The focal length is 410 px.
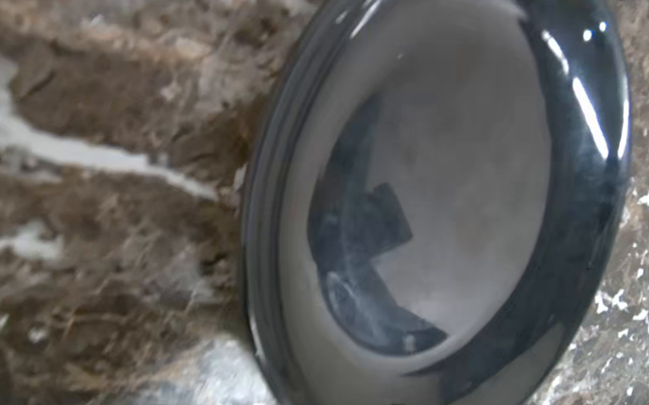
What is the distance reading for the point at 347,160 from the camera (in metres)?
0.11

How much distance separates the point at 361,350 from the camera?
13.0cm

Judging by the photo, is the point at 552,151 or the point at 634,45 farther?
the point at 634,45

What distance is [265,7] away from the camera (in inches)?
3.95

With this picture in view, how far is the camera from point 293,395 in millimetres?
117

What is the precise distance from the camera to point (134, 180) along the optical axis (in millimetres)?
92

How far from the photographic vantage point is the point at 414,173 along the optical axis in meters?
0.13

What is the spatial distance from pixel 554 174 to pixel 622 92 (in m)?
0.04

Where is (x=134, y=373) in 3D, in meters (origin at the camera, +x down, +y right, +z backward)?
(0.041, -0.049, -0.101)

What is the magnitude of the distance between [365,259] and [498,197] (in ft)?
0.18

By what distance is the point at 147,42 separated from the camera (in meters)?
0.09

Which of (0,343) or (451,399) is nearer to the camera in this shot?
(0,343)

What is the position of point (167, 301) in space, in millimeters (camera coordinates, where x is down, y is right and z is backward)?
(24, -40, -102)

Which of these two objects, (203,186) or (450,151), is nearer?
(203,186)

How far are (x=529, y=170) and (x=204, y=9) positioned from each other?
120 mm

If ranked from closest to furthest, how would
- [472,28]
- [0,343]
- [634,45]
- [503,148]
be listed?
[0,343] → [472,28] → [503,148] → [634,45]

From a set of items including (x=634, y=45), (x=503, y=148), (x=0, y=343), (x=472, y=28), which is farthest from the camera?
(x=634, y=45)

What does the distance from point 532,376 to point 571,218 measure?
5.9 centimetres

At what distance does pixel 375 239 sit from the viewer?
4.94 inches

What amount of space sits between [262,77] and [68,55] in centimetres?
4.4

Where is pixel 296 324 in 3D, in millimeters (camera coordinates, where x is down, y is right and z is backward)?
(31, -9, -115)

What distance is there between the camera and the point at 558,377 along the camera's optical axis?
0.689 feet

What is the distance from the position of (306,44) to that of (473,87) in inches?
2.24
